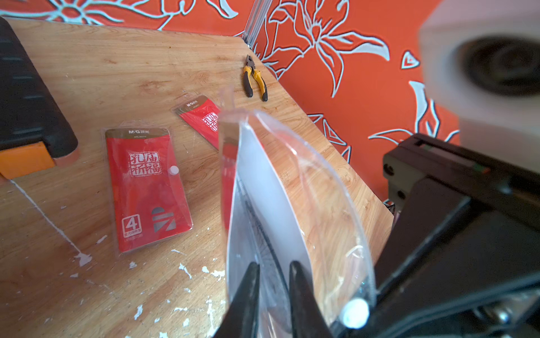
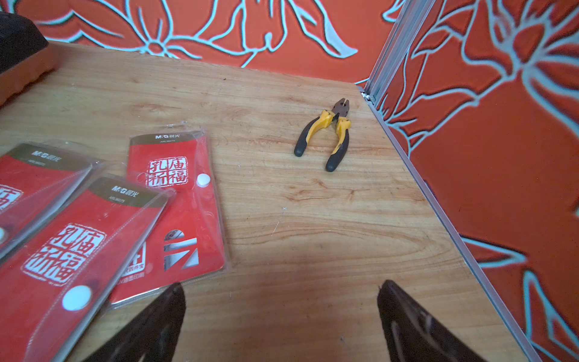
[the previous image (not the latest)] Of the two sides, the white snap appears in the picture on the right.
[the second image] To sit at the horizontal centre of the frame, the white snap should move right.
